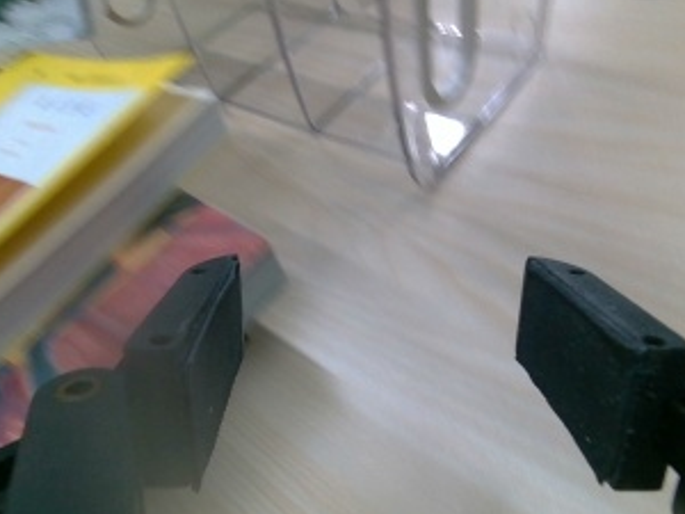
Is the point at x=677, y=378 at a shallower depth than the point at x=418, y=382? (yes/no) yes
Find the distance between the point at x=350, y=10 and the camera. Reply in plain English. The depth is 34 cm.
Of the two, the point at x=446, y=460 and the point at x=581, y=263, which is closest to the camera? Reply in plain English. It's the point at x=446, y=460.
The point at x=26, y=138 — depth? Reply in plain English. 17 cm or so.
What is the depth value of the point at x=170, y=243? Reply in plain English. I'd say 16 cm.
